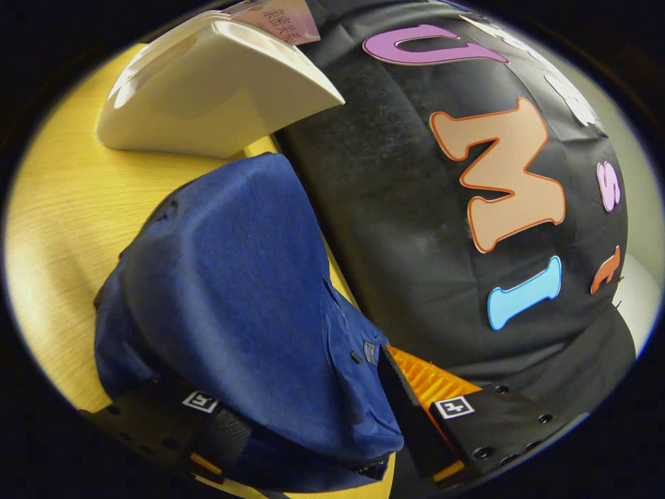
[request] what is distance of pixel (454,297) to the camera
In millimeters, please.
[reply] The depth is 460mm.
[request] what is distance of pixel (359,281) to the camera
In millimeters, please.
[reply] The depth is 495mm.
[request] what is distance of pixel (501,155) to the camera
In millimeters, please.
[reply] The depth is 310mm.
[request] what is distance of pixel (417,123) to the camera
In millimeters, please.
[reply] The depth is 349mm.
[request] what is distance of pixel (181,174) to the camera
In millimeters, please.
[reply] The depth is 171mm.
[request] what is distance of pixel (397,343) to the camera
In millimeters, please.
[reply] The depth is 532mm.
